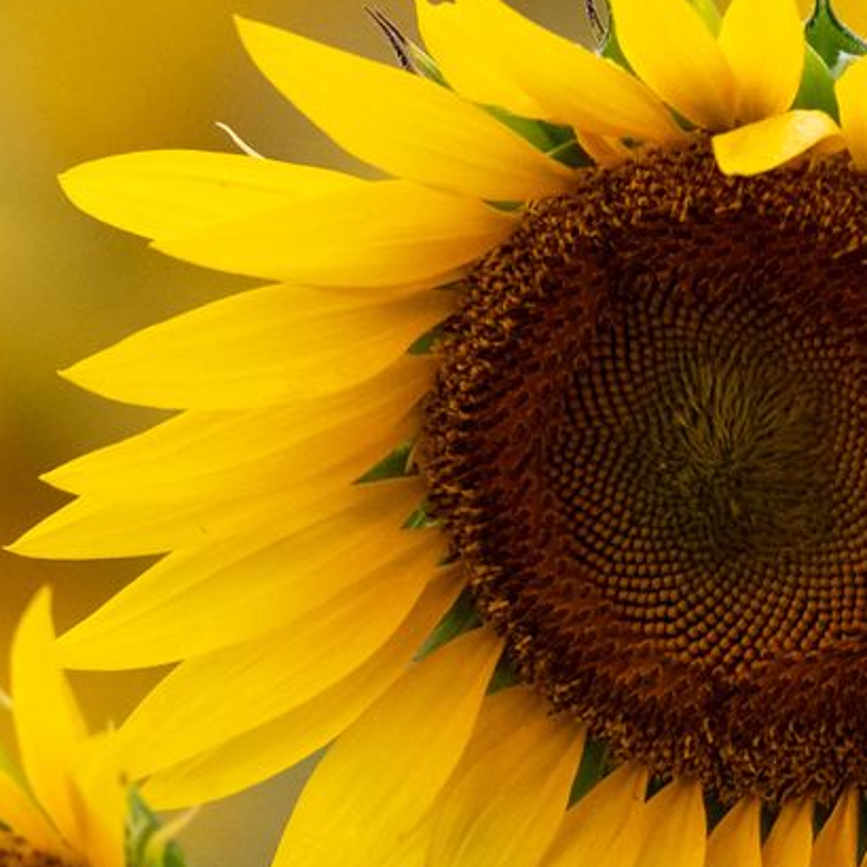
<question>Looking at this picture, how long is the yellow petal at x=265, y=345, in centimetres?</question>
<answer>6 centimetres</answer>
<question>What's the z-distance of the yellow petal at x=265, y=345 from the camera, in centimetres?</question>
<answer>83 centimetres</answer>
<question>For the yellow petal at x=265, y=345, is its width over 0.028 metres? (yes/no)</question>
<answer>no</answer>
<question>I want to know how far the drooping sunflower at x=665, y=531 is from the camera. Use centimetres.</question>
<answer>87 centimetres</answer>
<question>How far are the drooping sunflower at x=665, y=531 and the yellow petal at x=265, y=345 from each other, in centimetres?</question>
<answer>8 centimetres</answer>
